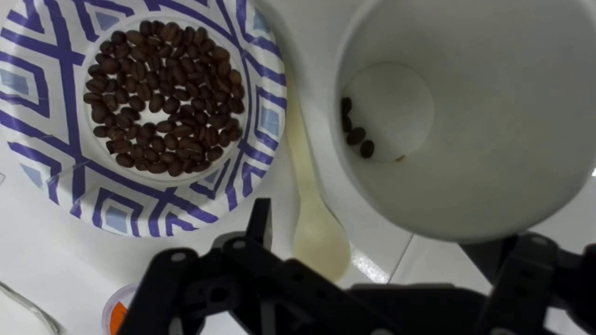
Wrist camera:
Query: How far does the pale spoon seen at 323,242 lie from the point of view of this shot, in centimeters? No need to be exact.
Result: About 23 centimeters
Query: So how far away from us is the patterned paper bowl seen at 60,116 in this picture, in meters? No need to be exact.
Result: About 0.20 meters
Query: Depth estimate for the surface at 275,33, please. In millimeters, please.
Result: About 209 millimeters
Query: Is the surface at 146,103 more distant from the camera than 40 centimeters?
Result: Nope
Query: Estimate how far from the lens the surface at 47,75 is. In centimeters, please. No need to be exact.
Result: About 19 centimeters
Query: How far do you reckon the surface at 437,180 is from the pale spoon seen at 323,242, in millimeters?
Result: About 94 millimeters
